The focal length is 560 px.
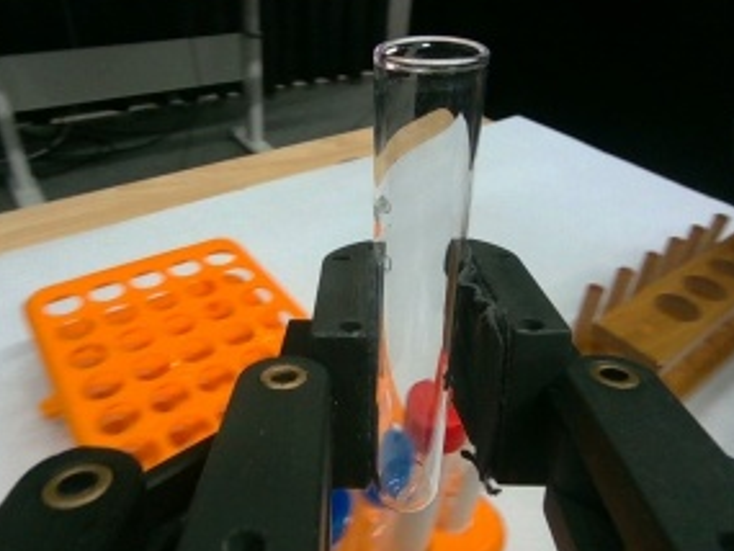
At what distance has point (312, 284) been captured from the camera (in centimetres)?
40.0

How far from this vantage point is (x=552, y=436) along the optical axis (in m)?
0.07

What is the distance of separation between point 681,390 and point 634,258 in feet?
0.54

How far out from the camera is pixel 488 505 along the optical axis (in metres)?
0.22

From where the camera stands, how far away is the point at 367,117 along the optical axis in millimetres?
2306

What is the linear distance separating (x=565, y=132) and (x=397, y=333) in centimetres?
130.0

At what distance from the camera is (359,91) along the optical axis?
8.384 feet

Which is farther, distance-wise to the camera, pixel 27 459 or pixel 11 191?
pixel 11 191

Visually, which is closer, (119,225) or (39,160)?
(119,225)

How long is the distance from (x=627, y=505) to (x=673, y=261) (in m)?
0.34

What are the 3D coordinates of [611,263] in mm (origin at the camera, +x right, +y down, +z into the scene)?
(202, -10, 461)

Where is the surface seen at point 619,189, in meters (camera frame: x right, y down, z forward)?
(0.262, -0.090, 0.579)

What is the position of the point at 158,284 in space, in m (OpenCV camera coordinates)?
(-0.117, 0.005, 0.312)

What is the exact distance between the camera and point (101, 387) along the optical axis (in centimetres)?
25.3

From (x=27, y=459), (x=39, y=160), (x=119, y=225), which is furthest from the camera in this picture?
(x=39, y=160)

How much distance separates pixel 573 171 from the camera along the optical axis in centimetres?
60.5

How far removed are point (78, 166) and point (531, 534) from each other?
188.1 cm

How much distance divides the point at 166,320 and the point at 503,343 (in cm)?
25.2

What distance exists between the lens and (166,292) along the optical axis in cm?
30.7

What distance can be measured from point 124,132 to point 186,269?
74.19 inches

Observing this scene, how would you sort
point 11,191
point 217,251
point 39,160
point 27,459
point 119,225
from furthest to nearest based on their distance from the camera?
point 39,160 → point 11,191 → point 119,225 → point 217,251 → point 27,459

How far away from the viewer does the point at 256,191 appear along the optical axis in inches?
19.81
